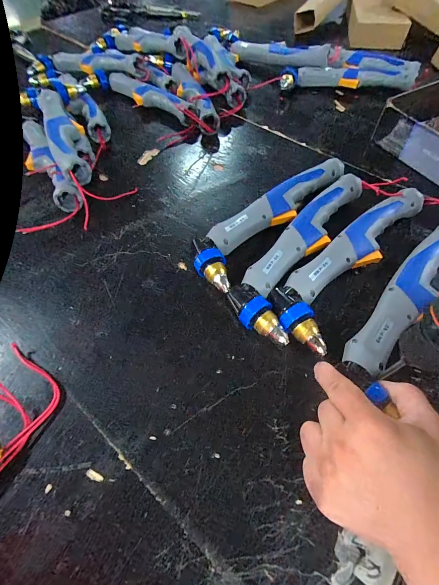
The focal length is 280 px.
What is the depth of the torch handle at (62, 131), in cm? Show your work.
Endpoints: (41, 89), (88, 183)
Real span: about 16.6 cm
Apparent span = sqrt((88 - 41)^2 + (183 - 89)^2) = 105 px
Depth = focal length * real span / apparent span = 280 * 16.6 / 105 = 44.3 cm
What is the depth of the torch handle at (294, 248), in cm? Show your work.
Endpoints: (347, 173), (266, 337)
Real span: about 22.7 cm
Apparent span = sqrt((347 - 266)^2 + (337 - 173)^2) = 183 px
Depth = focal length * real span / apparent span = 280 * 22.7 / 183 = 34.7 cm
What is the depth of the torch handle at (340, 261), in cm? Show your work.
Endpoints: (406, 188), (302, 344)
Real span: about 22.4 cm
Apparent span = sqrt((406 - 302)^2 + (344 - 188)^2) = 187 px
Depth = focal length * real span / apparent span = 280 * 22.4 / 187 = 33.5 cm
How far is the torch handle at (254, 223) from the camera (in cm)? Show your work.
Endpoints: (334, 158), (210, 283)
Real span: about 23.6 cm
Apparent span = sqrt((334 - 210)^2 + (283 - 158)^2) = 176 px
Depth = focal length * real span / apparent span = 280 * 23.6 / 176 = 37.5 cm
